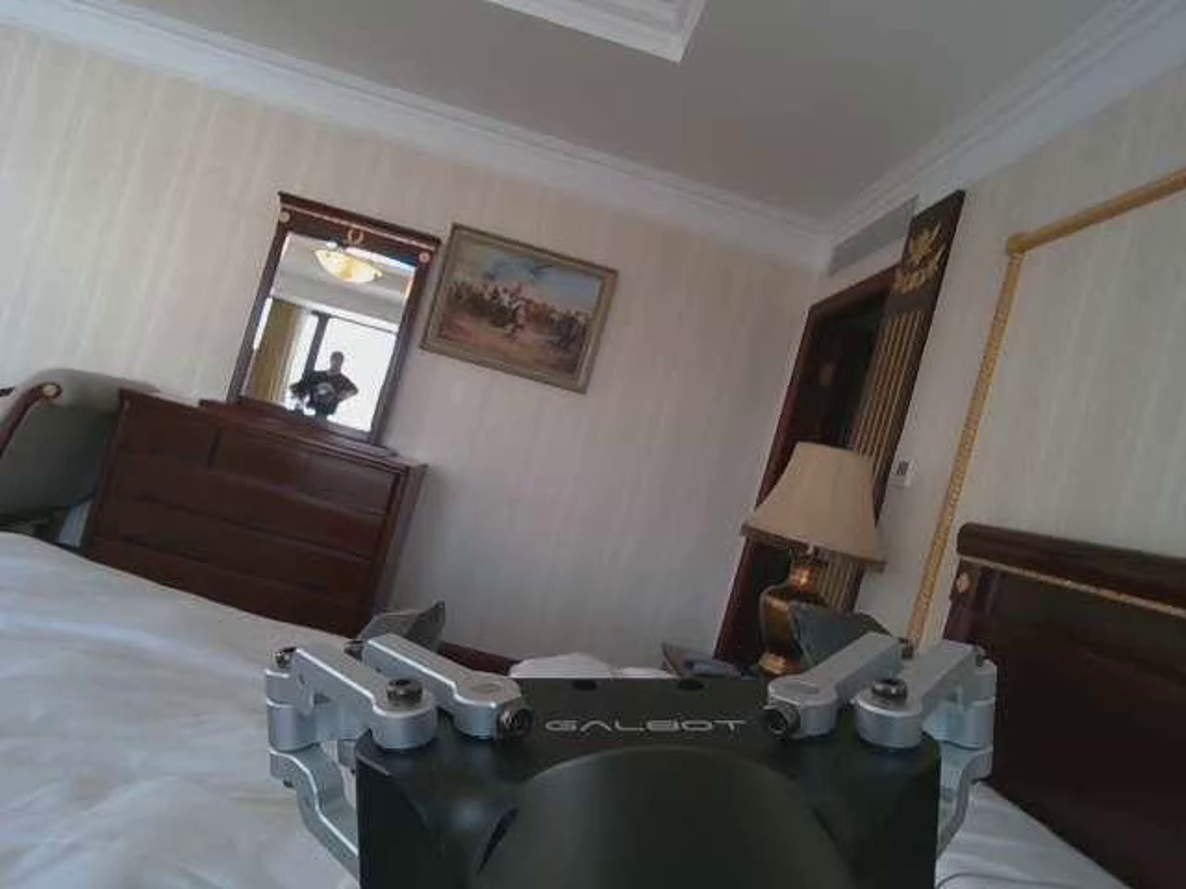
the gilt-framed painting_width (m): 0.8
